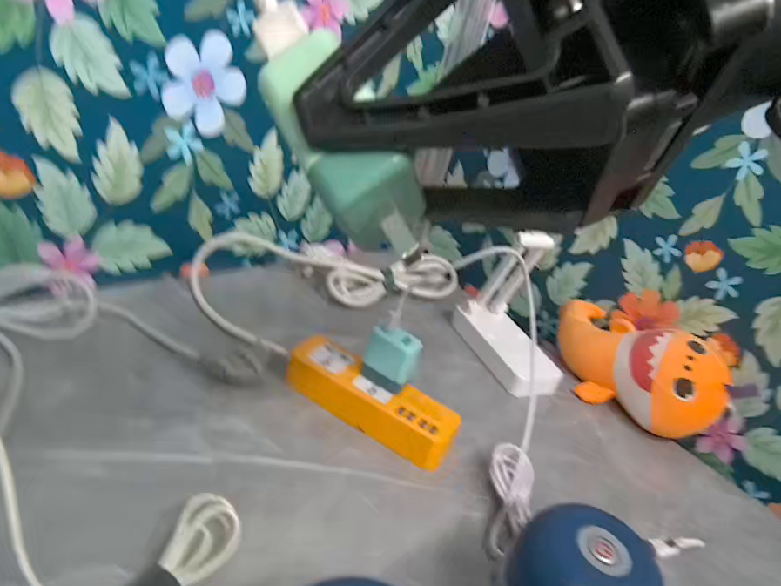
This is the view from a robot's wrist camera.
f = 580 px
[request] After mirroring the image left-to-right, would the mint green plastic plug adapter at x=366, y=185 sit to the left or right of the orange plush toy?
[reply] right
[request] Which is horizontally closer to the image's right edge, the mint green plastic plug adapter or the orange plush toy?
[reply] the orange plush toy
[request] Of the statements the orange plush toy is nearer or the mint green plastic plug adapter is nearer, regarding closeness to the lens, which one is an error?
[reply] the orange plush toy is nearer
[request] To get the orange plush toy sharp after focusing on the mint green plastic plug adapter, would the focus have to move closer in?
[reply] no
